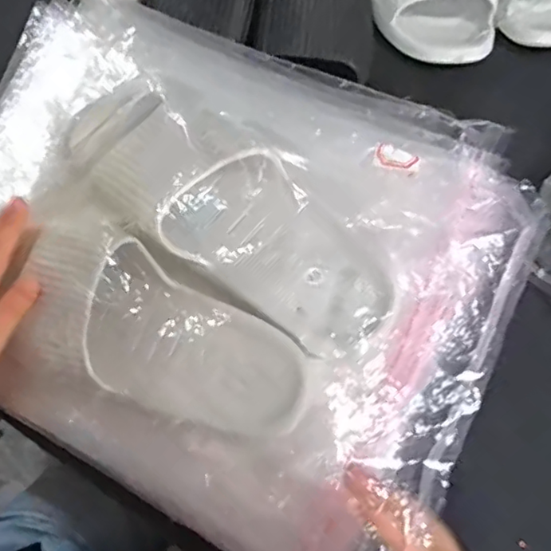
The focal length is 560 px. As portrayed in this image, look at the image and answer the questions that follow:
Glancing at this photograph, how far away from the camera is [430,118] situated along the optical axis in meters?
0.484

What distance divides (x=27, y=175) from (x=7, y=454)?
88.5 centimetres

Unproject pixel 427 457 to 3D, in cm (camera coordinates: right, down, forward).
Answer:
(7.9, 9.7, 30.7)

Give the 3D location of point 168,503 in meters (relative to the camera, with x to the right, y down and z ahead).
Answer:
(-0.073, 0.156, 0.368)

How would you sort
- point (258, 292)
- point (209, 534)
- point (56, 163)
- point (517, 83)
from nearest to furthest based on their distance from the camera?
point (209, 534), point (258, 292), point (56, 163), point (517, 83)

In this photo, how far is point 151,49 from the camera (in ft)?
1.576

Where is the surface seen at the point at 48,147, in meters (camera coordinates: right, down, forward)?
(-0.188, -0.106, 0.446)

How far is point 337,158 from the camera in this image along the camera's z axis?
1.434 feet

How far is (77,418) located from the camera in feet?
1.248

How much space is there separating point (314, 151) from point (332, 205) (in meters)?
0.049

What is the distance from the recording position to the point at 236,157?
0.389m

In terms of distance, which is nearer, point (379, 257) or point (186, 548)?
point (379, 257)

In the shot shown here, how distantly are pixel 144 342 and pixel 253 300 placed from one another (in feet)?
0.273

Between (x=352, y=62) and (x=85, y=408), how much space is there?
38.0 centimetres

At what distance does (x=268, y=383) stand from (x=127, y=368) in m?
0.097

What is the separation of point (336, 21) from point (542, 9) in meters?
0.209

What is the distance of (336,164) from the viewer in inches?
17.09

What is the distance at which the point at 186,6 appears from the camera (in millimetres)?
531

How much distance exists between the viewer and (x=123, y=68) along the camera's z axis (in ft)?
1.505

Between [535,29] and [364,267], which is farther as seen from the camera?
[535,29]

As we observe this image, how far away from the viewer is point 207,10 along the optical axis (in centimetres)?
53.0

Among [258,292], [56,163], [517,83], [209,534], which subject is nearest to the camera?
[209,534]

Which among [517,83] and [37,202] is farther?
[517,83]
